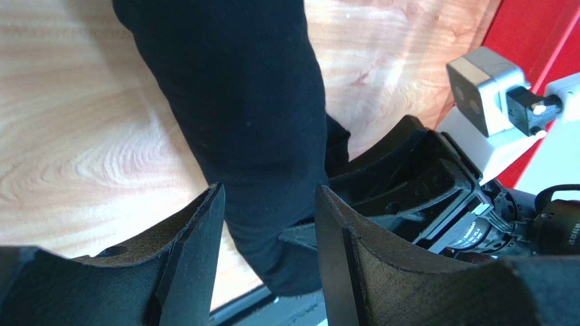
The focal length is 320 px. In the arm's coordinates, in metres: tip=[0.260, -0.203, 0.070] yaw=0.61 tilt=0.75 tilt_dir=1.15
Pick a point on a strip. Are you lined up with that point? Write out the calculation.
Strip: at (239, 83)
Where the gripper would land, going straight down: (232, 164)
Error right in the picture ≈ 0.000 m
Error up in the picture ≈ 0.047 m
Picture right, in the arm's axes = (cos(yaw), sin(yaw)) = (cos(0.61), sin(0.61)) = (0.820, 0.573)
Picture up, in the arm's axes = (-sin(yaw), cos(yaw)) = (-0.573, 0.820)
Move = error right * picture right + error up * picture up = 0.000 * (0.820, 0.573) + 0.047 * (-0.573, 0.820) = (-0.027, 0.039) m
Target = tip + move = (0.260, -0.203) + (-0.027, 0.039) = (0.233, -0.164) m
Distance to move = sqrt((-0.027)^2 + 0.039^2) = 0.047 m
Lined up (within 0.02 m)? 0.047 >= 0.02, so no
